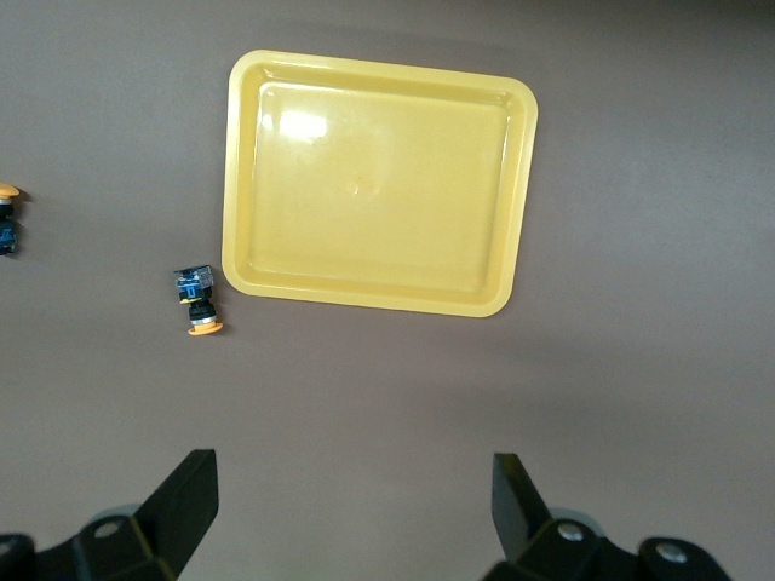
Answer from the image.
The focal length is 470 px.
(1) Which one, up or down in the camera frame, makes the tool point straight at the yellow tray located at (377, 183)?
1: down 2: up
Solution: 2
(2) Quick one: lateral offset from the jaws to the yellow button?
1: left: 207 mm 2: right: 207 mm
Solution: 1
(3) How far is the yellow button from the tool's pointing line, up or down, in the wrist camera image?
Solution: Up: 8 mm.
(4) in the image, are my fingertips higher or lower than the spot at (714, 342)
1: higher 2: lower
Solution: 2
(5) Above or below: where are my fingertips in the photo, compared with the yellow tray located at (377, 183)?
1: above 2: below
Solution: 2
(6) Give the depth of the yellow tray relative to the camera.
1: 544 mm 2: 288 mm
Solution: 1
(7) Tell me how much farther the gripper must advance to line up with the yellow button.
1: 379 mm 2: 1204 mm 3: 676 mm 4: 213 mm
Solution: 1
